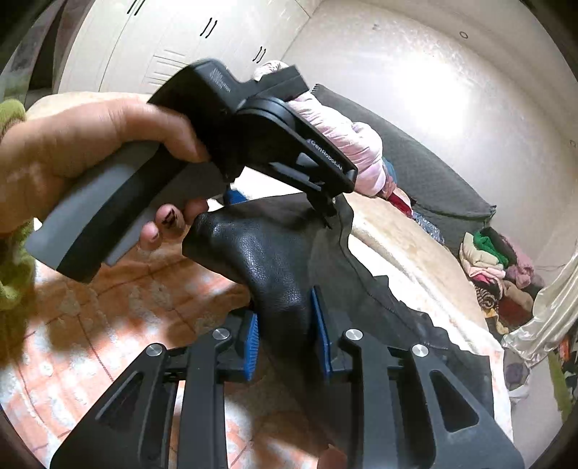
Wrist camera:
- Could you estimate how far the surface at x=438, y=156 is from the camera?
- 1.675 m
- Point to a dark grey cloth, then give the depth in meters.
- x=426, y=173, 1.643 m
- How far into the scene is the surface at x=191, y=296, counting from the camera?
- 0.173 m
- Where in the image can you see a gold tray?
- This image doesn't seem to have a gold tray in it.
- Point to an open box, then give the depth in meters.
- I don't see any open box in this image.
